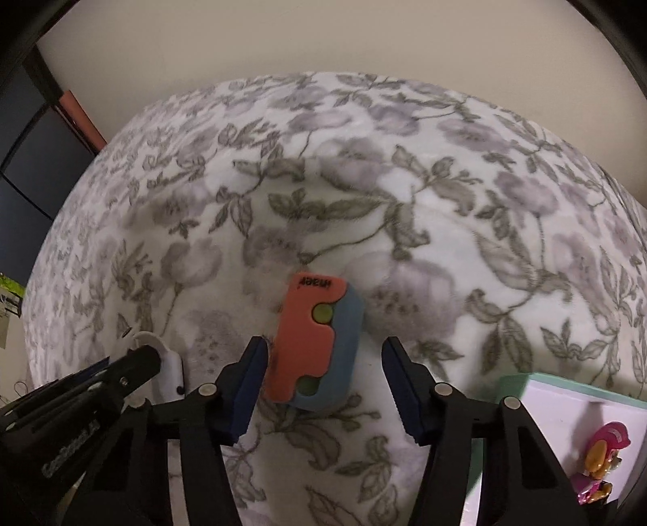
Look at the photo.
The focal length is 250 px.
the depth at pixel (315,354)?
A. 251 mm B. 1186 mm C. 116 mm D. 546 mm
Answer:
C. 116 mm
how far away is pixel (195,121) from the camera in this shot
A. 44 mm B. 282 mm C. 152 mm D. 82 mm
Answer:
B. 282 mm
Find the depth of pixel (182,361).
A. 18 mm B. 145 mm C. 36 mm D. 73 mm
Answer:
B. 145 mm
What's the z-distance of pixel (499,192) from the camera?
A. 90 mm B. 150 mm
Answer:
B. 150 mm
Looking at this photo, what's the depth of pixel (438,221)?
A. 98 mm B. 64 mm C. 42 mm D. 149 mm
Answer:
D. 149 mm
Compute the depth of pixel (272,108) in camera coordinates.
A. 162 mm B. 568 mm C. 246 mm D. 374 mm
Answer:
C. 246 mm
